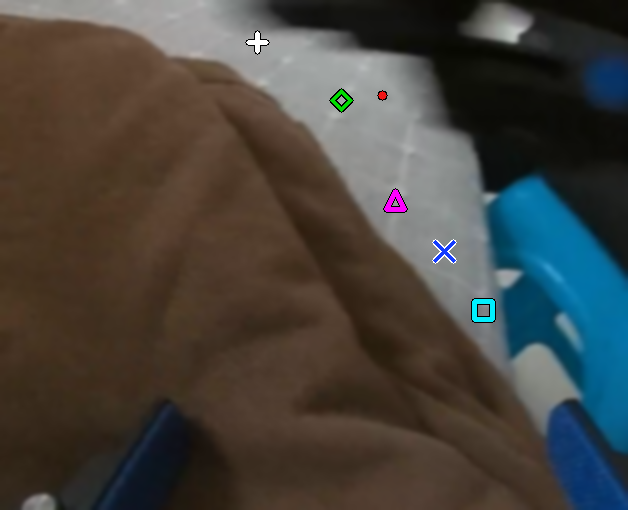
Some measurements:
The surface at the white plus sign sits 49.5 centimetres from the camera.
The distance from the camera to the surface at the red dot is 46.5 centimetres.
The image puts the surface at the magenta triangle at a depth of 32.7 centimetres.
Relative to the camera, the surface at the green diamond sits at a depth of 42.9 centimetres.
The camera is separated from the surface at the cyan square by 27.2 centimetres.
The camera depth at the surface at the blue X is 30.4 centimetres.
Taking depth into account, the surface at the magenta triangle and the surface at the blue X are 5.0 centimetres apart.
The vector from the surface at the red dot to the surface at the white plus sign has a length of 15.1 centimetres.
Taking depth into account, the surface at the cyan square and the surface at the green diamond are 24.4 centimetres apart.
